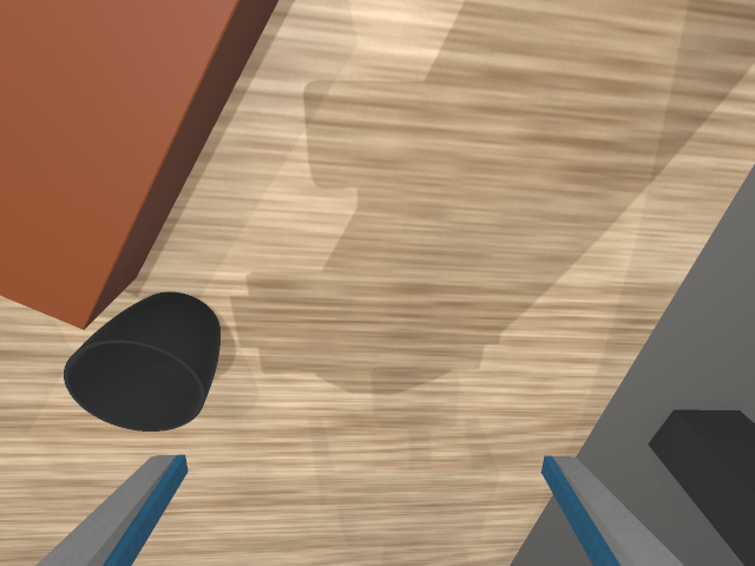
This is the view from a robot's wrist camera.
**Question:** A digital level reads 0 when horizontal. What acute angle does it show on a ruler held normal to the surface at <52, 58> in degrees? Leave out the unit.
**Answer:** 90

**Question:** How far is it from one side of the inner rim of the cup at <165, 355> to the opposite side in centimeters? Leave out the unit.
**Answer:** 5.8

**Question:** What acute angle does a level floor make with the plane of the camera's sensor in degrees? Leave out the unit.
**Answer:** 31

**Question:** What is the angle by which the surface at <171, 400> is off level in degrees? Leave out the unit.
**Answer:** 85

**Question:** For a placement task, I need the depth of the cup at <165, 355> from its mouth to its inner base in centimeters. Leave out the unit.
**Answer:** 4.8

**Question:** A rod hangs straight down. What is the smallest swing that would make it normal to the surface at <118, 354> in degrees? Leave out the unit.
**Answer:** 80

